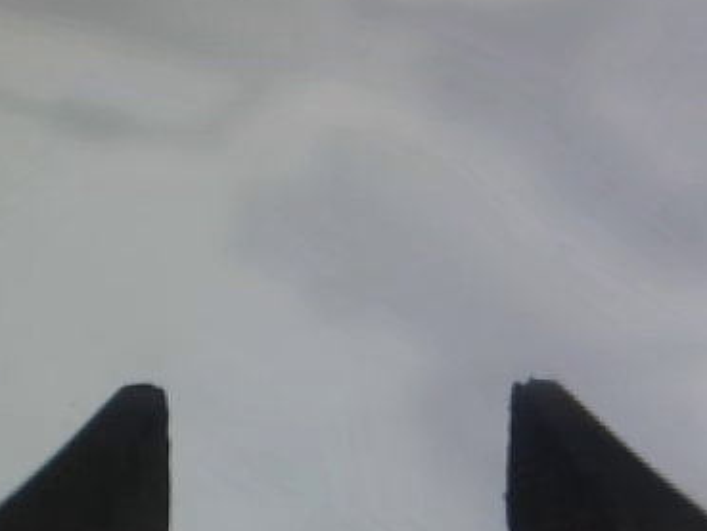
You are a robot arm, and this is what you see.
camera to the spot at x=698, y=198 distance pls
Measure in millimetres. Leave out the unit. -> 326
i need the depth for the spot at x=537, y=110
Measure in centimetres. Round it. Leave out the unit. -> 34
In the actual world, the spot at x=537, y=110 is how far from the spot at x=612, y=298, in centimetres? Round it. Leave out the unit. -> 8
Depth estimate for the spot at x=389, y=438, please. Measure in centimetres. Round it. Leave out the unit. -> 30
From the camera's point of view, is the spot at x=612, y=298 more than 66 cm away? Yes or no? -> No.
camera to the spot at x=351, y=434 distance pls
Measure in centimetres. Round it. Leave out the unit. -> 30
